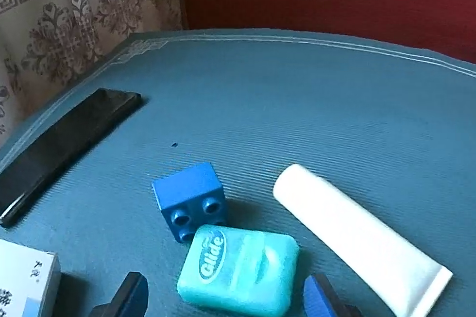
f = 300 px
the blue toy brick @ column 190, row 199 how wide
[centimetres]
approximately 3.0cm
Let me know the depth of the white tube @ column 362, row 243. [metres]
approximately 0.123m
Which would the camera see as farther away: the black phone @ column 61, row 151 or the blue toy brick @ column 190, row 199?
the black phone
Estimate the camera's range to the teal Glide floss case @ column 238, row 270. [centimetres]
approximately 12.3cm
